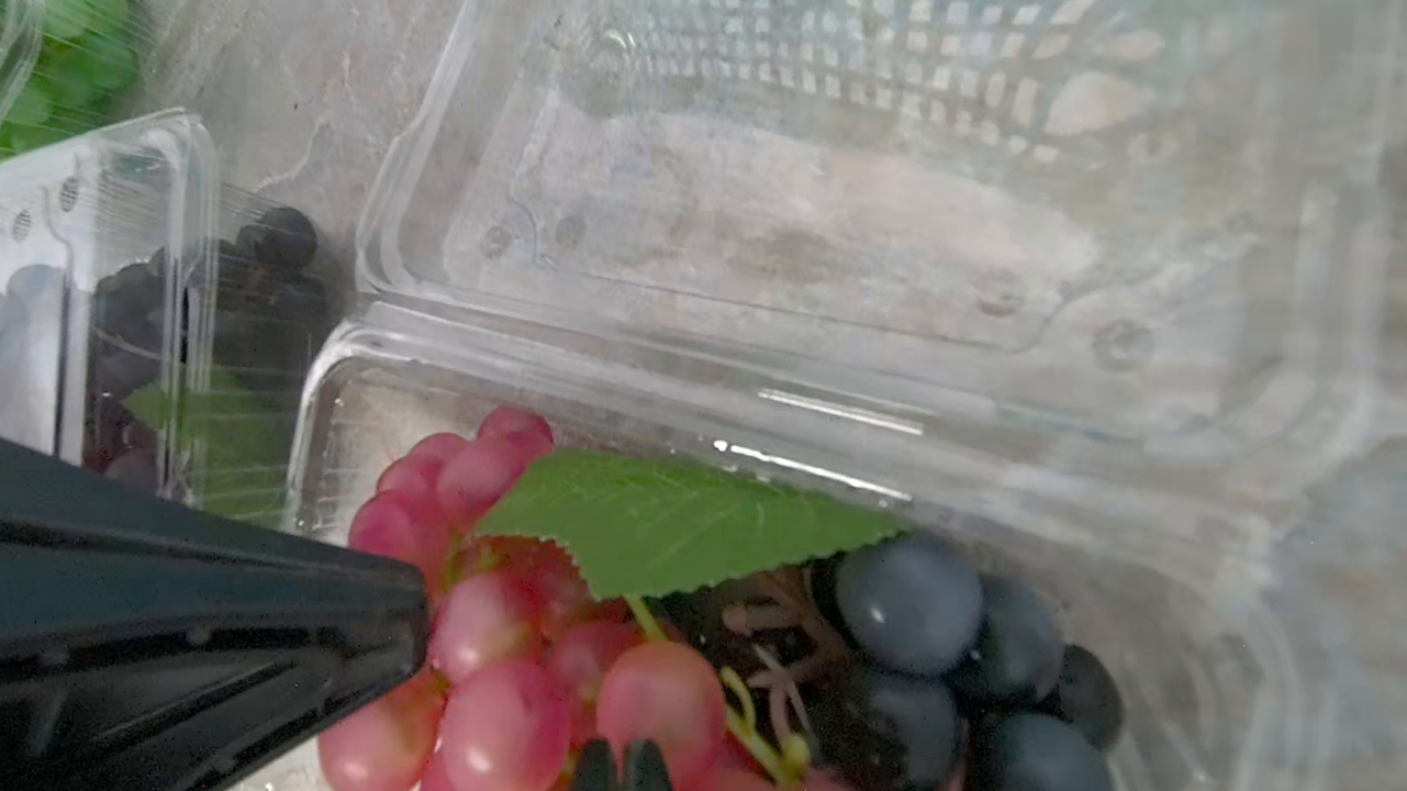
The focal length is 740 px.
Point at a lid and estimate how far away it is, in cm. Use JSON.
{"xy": [902, 104], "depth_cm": 17.3}
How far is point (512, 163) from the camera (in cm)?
22.7
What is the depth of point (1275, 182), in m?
0.139
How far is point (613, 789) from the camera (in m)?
0.083
